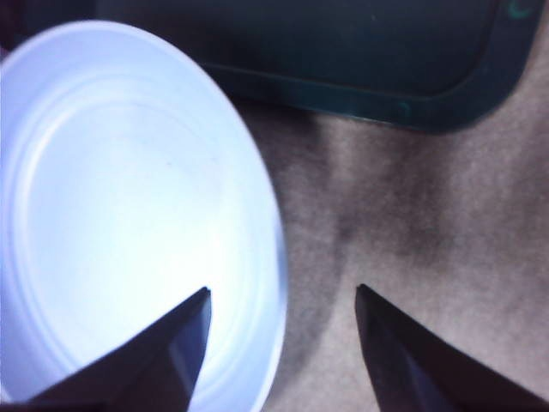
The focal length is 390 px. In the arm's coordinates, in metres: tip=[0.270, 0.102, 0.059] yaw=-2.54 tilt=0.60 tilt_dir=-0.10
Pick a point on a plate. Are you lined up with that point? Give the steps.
Plate: at (140, 202)
Spot straight below the gripper: (323, 279)
Error right in the image ≈ -0.091 m
Error up in the image ≈ 0.031 m
Image right, in the arm's axes = (cos(yaw), sin(yaw)) = (cos(-2.54), sin(-2.54)) = (-0.824, -0.566)
Image up, in the arm's axes = (-sin(yaw), cos(yaw)) = (0.566, -0.824)
Move = error right × image right + error up × image up = -0.091 × (-0.824, -0.566) + 0.031 × (0.566, -0.824) = (0.093, 0.026) m
Target = tip + move = (0.270, 0.102) + (0.093, 0.026) = (0.363, 0.128) m
Length of the move = √(0.093² + 0.026²) = 0.097 m
Lined up (within 0.02 m)? 0.097 ≥ 0.02, so no
